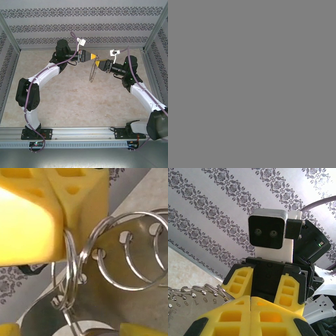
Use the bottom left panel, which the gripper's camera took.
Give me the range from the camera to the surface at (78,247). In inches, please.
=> 3.7 inches
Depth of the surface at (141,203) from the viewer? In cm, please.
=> 77.2 centimeters
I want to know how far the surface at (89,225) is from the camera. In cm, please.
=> 10.0 centimeters
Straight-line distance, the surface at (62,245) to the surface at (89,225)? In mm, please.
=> 13 millimeters
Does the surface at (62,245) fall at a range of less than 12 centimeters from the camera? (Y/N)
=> Y
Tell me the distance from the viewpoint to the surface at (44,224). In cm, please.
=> 8.9 centimeters
